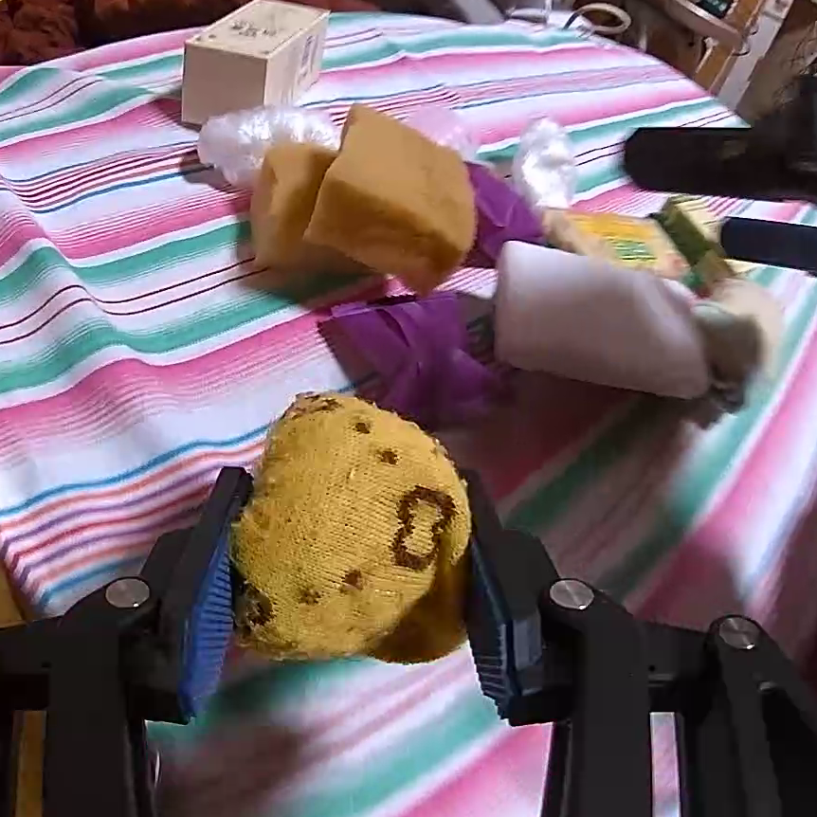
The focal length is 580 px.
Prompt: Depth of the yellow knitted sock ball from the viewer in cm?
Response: Around 9.4 cm

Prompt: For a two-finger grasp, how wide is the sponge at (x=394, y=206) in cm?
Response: Around 6.1 cm

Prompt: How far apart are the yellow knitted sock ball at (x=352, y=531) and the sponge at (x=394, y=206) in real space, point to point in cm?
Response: Around 14.1 cm

